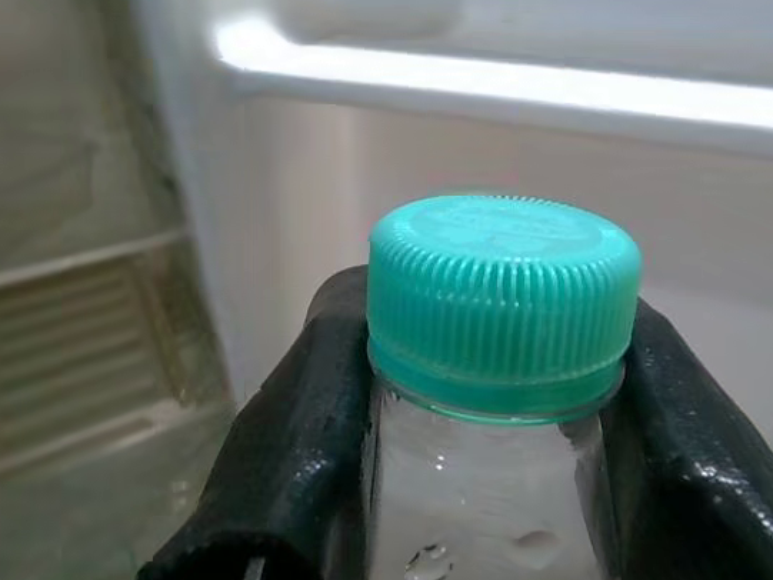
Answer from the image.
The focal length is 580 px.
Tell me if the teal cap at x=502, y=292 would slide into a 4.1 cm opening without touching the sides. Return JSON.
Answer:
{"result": true}
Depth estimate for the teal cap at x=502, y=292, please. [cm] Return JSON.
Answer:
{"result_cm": 5.7}
